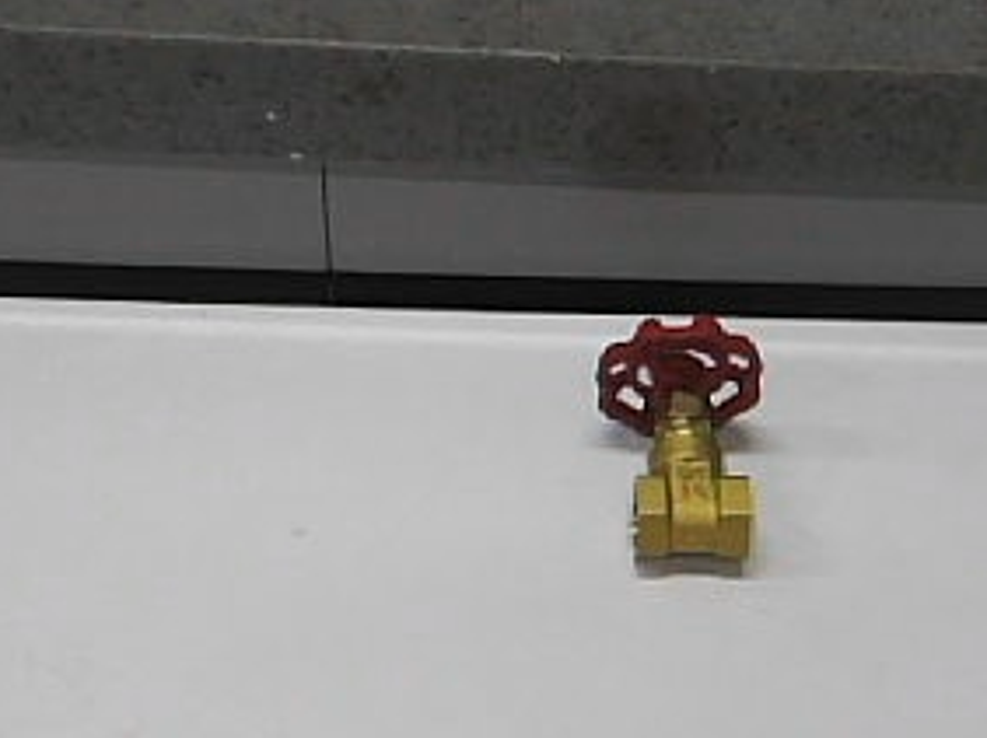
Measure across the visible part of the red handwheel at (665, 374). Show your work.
Actual size: about 5.0 cm
Edge pixels: (601, 379), (762, 368)
Apparent size = sqrt((762 - 601)^2 + (379 - 368)^2) = 161 px
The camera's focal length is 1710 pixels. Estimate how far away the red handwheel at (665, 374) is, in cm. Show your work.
Depth = focal length * actual size / apparent size = 1710 * 5.0 / 161 = 53.1 cm
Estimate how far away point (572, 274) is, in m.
0.603
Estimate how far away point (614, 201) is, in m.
0.580
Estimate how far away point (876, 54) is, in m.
0.550
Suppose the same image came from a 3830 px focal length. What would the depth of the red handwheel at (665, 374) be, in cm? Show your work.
Depth = focal length * actual size / apparent size = 3830 * 5.0 / 161 = 118.9 cm
